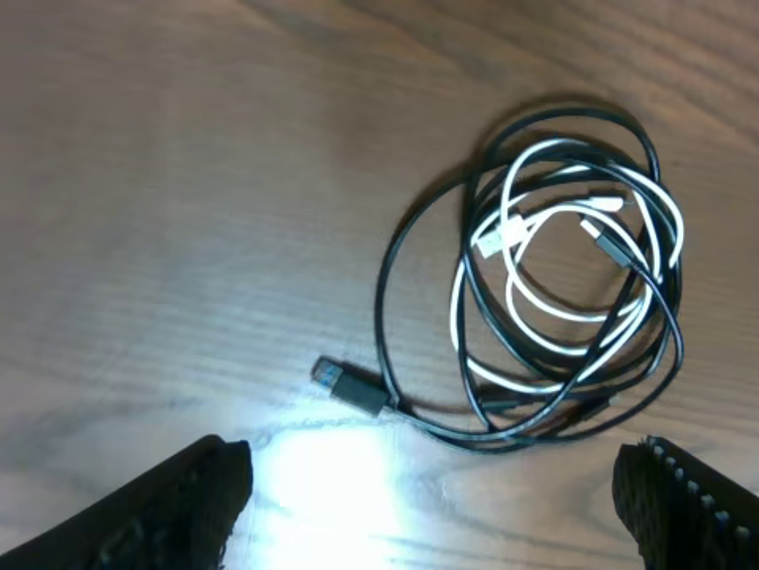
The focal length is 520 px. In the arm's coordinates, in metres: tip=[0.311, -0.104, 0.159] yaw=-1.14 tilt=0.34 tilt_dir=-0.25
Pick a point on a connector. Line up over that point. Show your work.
Connector: at (356, 385)
Where the gripper would land: (359, 288)
Gap right in the picture ≈ -0.003 m
Gap up in the picture ≈ -0.050 m
Picture right, in the arm's axes = (cos(yaw), sin(yaw)) = (cos(-1.14), sin(-1.14)) = (0.418, -0.909)
Picture up, in the arm's axes = (-sin(yaw), cos(yaw)) = (0.909, 0.418)
Move = gap right · picture right + gap up · picture up = -0.003 · (0.418, -0.909) + (-0.050) · (0.909, 0.418) = (-0.047, -0.018) m
Goal = tip + move = (0.311, -0.104) + (-0.047, -0.018) = (0.264, -0.122) m
Length of the move = √((-0.047)² + (-0.018)²) = 0.050 m
Already lined up (within 0.02 m)? 0.050 ≥ 0.02, so no
